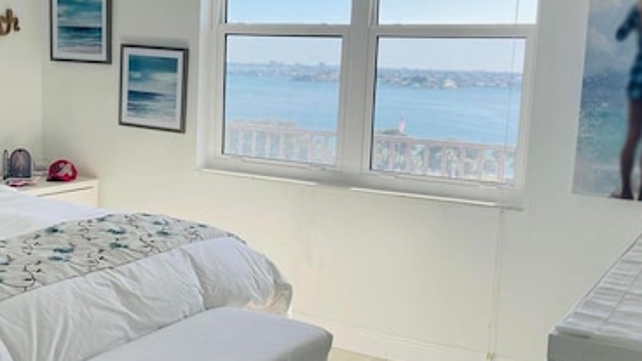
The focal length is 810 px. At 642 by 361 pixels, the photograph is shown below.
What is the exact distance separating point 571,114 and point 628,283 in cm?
184

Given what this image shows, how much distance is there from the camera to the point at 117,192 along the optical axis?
14.8ft

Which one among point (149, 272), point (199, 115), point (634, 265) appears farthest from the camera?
point (199, 115)

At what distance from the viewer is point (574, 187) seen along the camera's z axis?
3371mm

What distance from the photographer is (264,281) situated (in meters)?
3.00

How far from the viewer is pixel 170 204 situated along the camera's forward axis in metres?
4.34

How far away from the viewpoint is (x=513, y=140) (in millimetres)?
3553

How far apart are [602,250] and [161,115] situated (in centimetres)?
228

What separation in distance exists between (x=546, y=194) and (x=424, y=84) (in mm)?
740

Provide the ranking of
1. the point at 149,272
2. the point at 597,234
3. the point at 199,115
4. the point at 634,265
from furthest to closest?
1. the point at 199,115
2. the point at 597,234
3. the point at 149,272
4. the point at 634,265

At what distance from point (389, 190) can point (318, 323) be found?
0.75 metres

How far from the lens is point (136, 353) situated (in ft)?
7.24

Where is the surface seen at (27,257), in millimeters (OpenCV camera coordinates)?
(-914, 239, 2437)

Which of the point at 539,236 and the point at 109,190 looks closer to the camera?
the point at 539,236

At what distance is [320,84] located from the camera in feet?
13.0

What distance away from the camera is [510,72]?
3542 millimetres

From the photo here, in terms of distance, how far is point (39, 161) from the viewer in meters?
4.70

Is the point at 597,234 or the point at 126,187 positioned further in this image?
the point at 126,187

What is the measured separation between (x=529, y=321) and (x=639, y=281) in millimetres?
1940

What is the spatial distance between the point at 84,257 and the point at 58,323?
0.39 m

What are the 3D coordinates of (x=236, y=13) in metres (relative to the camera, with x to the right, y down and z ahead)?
(-0.44, -0.87, 4.17)

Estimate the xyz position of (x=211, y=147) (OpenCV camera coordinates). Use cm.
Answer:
(-58, -18, 428)

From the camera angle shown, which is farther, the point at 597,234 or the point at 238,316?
the point at 597,234
